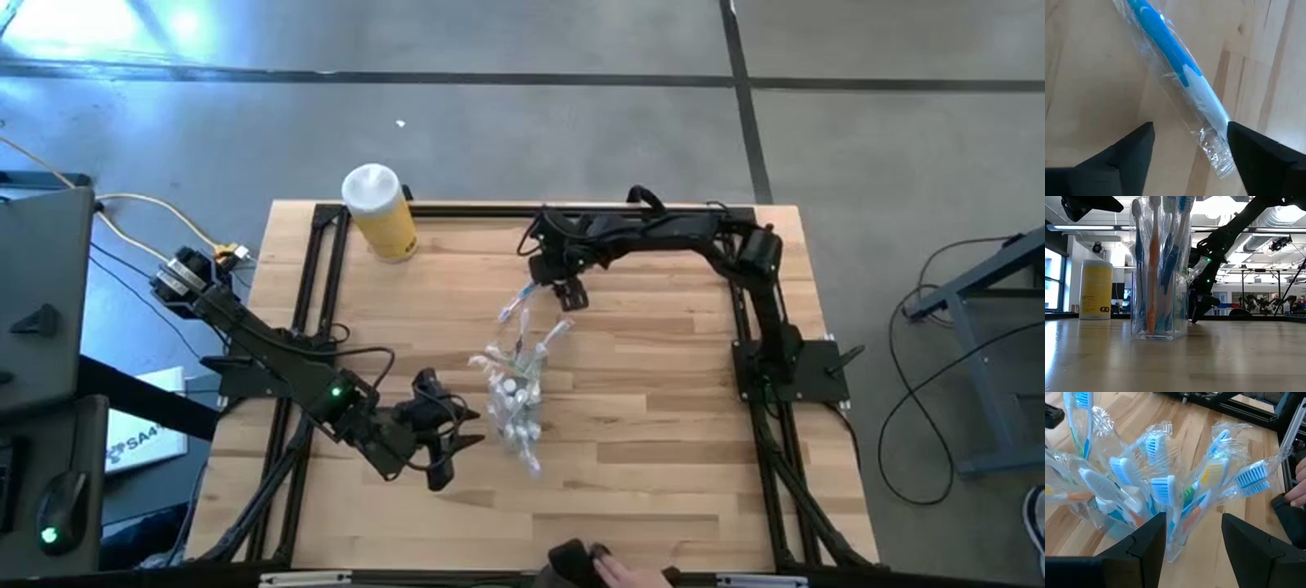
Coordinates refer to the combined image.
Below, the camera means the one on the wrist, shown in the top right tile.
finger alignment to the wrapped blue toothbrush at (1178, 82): 0.9 cm left, 2.8 cm up
